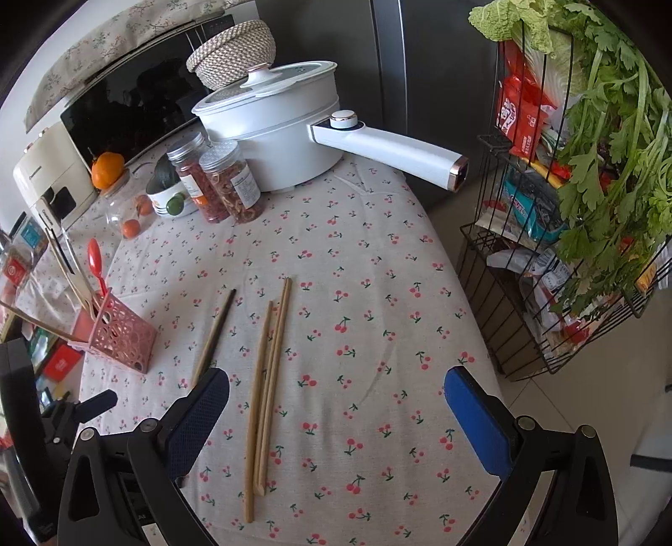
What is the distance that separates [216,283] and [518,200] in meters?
0.409

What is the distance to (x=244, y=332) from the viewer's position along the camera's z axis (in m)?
0.269

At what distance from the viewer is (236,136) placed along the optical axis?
0.281m

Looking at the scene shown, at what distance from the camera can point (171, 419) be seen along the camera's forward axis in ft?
0.216

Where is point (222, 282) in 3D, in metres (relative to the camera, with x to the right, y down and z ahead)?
(-0.148, -0.017, 0.310)

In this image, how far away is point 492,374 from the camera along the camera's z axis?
0.670ft

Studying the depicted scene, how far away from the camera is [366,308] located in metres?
0.262

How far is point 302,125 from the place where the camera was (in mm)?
289

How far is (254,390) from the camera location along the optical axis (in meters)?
0.228

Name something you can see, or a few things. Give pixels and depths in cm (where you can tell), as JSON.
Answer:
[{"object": "white pot", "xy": [277, 135], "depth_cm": 28.8}, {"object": "black chopstick", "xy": [214, 336], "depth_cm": 26.8}, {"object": "holder", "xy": [120, 336], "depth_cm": 22.1}, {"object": "wire rack", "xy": [559, 235]}, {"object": "long handle", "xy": [391, 151], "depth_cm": 24.5}]

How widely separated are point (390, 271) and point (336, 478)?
0.215 m

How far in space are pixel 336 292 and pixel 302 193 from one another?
0.624ft

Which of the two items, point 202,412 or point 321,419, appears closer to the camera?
point 202,412

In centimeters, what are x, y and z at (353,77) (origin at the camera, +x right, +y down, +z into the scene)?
(3.3, -46.6, 40.7)

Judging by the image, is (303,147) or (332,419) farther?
(303,147)

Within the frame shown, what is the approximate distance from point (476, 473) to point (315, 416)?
152mm

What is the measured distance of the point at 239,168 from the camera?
11.51 inches

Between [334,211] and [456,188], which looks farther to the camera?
[334,211]
